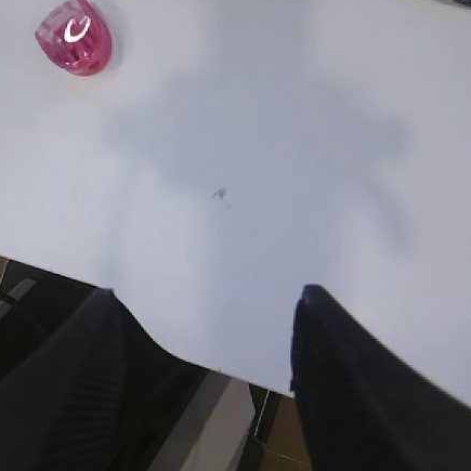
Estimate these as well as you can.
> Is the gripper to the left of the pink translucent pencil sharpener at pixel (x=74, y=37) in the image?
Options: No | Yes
No
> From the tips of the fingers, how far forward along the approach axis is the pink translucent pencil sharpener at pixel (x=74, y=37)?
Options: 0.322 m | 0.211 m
0.211 m
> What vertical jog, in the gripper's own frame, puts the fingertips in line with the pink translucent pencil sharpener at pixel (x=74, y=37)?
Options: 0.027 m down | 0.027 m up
0.027 m up
